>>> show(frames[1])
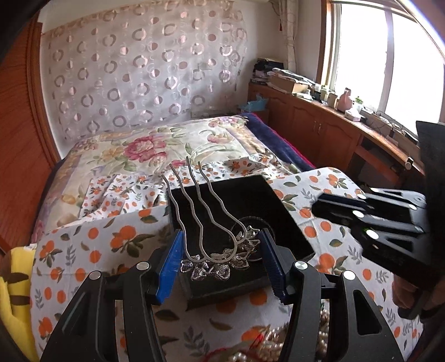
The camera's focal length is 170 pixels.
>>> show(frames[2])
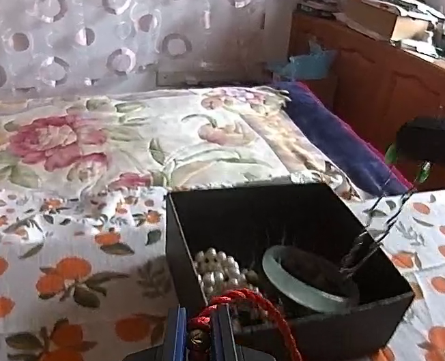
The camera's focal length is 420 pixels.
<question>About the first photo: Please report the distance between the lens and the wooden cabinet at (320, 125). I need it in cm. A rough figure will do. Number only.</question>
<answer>122</answer>
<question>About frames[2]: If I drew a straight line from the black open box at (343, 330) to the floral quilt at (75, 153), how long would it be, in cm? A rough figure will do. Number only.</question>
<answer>91</answer>
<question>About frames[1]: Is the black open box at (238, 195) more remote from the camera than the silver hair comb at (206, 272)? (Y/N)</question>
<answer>Y</answer>
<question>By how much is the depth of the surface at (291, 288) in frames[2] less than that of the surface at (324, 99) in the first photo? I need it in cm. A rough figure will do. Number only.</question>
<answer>110</answer>
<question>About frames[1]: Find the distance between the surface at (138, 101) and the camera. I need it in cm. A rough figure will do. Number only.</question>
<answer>154</answer>
